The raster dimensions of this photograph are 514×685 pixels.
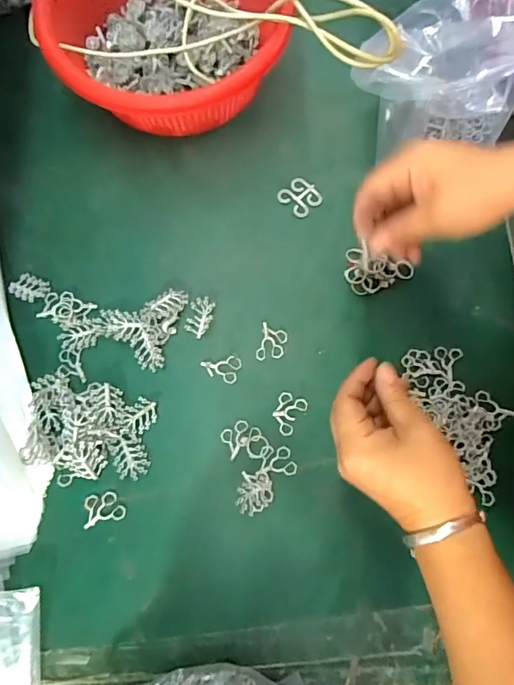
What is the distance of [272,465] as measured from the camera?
383 millimetres

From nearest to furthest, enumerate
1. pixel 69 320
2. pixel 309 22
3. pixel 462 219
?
pixel 462 219
pixel 309 22
pixel 69 320

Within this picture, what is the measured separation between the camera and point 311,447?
0.38m

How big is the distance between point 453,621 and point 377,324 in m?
0.24

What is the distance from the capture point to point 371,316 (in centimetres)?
41.1

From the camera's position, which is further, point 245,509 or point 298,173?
point 298,173

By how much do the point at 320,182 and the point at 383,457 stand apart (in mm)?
287

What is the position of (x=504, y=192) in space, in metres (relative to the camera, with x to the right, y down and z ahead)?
(0.157, -0.095, 0.281)

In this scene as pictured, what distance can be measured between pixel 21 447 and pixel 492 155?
414 mm

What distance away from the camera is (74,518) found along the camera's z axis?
0.38 m

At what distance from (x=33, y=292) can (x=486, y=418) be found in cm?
42.6

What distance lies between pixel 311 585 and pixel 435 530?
0.483ft

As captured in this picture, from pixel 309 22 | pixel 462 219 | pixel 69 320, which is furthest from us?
pixel 69 320

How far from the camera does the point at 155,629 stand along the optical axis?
1.173ft

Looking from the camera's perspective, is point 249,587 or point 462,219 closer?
point 462,219

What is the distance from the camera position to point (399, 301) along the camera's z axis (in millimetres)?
414

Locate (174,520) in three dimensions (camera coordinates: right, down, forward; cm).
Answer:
(-7.1, 15.2, 37.9)

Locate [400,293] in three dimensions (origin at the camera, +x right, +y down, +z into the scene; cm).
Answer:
(13.5, -4.6, 41.6)

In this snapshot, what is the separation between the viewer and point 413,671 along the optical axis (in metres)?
0.35

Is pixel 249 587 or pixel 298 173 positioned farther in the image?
pixel 298 173

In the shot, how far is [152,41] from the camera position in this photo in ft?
1.43

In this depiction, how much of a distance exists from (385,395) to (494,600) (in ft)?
0.42

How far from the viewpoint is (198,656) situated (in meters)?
0.35
